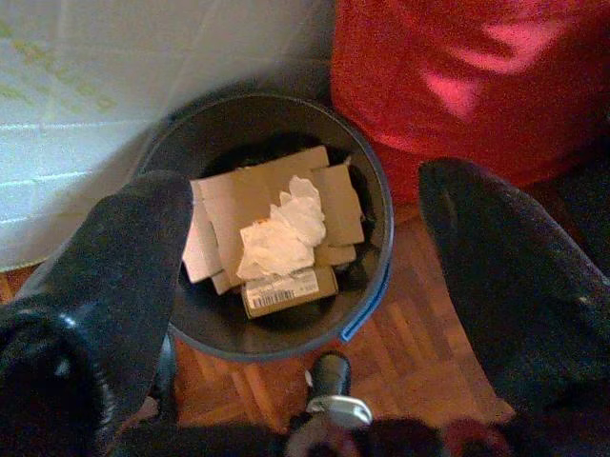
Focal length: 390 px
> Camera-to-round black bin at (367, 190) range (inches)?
approx. 17.0 in
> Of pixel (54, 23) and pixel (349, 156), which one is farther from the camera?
pixel (349, 156)
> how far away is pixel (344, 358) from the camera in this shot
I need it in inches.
approx. 25.7 in
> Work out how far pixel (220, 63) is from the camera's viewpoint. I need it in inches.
approx. 14.5 in
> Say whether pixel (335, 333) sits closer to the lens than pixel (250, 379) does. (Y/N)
Y
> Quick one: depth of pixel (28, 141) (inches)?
approx. 13.5 in
